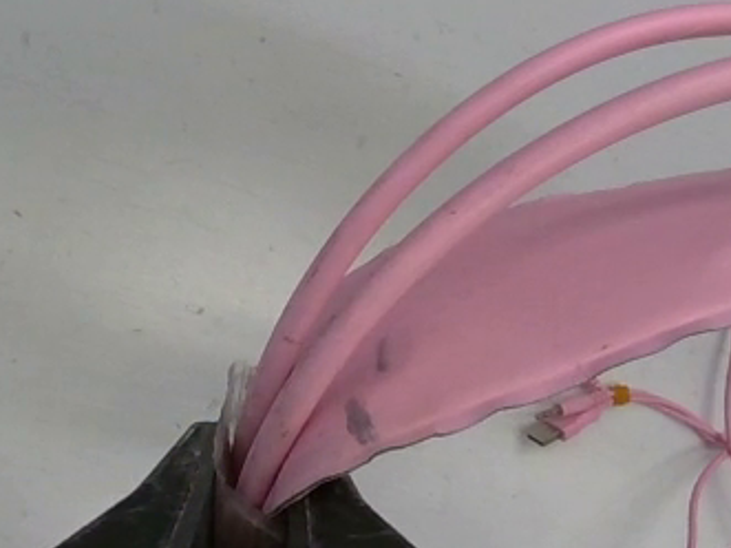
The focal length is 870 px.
**Question:** For this image, determine the depth of the pink headband at [641, 283]. (Unit: m)
**Answer:** Somewhere near 0.119 m.

**Question:** Depth of the small plug at [546, 429] from the viewer (m)?
**Answer:** About 0.456 m from the camera.

**Question:** what is distance of pixel [263, 124] to the camera
(Unit: m)
**Answer:** It's 0.431 m away.

**Question:** What distance separates pixel [469, 487] from the camera (m)?
**Answer:** Maybe 0.441 m.

**Question:** What depth would a depth sensor at the camera report for pixel [221, 16] (m)?
**Answer:** I'd estimate 0.432 m.

**Question:** Need depth of pixel [155, 76] from the camera. (Unit: m)
**Answer:** 0.418 m, roughly.

